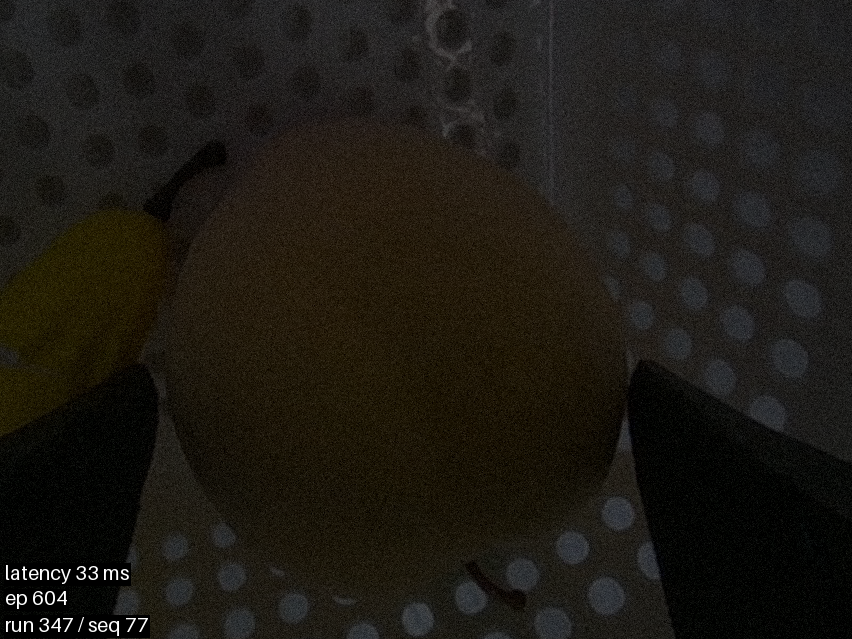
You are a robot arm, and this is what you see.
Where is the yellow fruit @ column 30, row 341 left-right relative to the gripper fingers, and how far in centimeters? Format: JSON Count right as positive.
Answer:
{"right_cm": -6.0}
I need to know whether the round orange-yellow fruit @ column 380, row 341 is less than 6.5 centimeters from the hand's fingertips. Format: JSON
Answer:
{"estimate": true}
